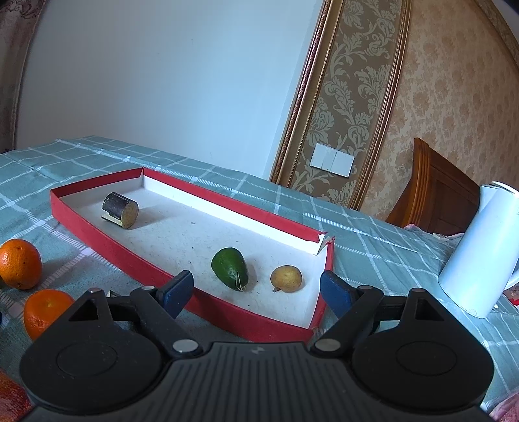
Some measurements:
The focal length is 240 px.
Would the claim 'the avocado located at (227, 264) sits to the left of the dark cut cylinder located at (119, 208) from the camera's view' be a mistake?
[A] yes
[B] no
A
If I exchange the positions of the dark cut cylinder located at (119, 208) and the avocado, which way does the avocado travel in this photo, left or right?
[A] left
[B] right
A
